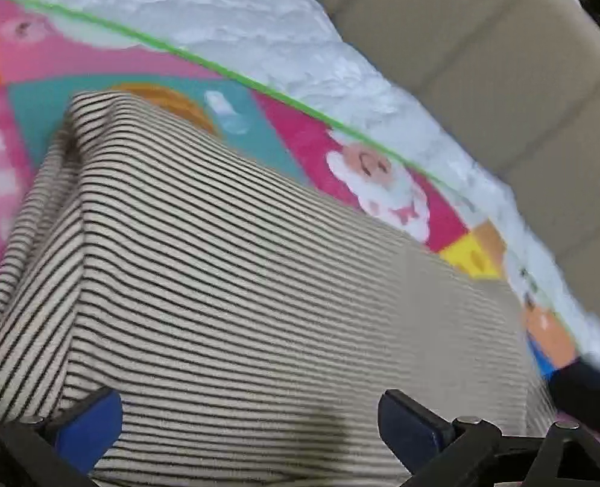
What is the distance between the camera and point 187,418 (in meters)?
0.118

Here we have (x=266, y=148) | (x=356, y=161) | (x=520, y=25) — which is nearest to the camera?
(x=266, y=148)

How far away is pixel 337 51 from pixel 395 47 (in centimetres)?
13.0

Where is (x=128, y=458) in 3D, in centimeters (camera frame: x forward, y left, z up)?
(10.7, 4.6, -5.8)

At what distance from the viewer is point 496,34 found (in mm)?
599

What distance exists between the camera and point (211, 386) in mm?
126

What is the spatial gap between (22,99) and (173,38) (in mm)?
183

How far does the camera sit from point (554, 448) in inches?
2.98

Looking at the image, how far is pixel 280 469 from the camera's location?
0.129 m

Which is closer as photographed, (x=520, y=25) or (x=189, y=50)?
(x=189, y=50)

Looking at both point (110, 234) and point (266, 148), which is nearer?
point (110, 234)

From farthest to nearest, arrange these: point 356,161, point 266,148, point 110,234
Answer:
point 356,161, point 266,148, point 110,234

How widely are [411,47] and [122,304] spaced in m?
0.674

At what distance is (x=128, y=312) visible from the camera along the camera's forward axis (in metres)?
0.117

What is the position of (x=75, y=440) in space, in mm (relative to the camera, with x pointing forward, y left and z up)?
(89, 52, -45)

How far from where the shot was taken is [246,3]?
51.1 centimetres

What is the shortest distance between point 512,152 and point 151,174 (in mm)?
665

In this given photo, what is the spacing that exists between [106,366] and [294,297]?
70 mm

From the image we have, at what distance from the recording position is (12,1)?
237 mm

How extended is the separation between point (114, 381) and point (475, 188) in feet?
1.940

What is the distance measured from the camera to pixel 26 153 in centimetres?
18.4

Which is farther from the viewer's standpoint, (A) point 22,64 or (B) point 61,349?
(A) point 22,64

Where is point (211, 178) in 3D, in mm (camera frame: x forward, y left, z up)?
(153, 30, 23)
